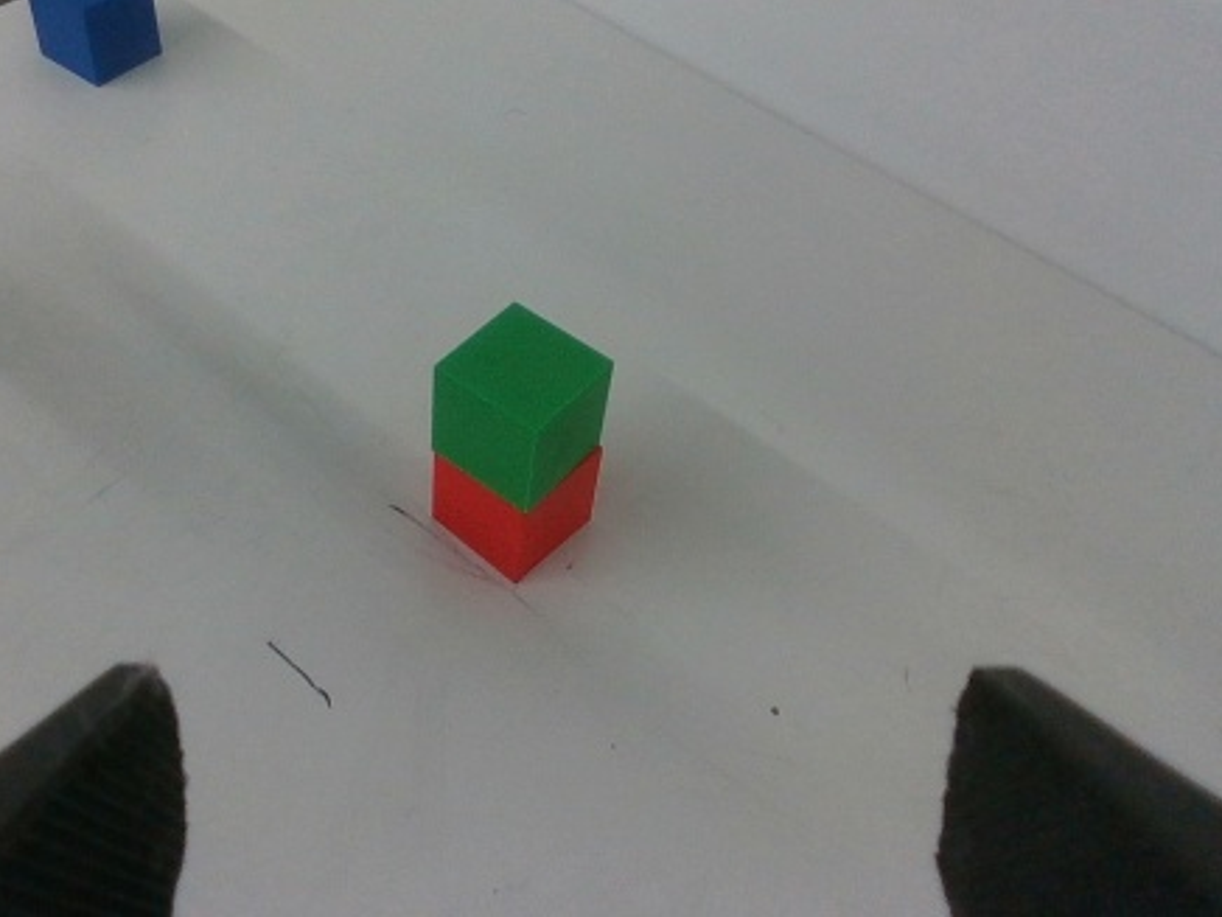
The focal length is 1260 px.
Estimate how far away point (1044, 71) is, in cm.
65.0
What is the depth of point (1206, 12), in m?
0.583
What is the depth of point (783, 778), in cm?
48.2
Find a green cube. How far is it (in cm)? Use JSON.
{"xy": [519, 379], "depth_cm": 47.1}
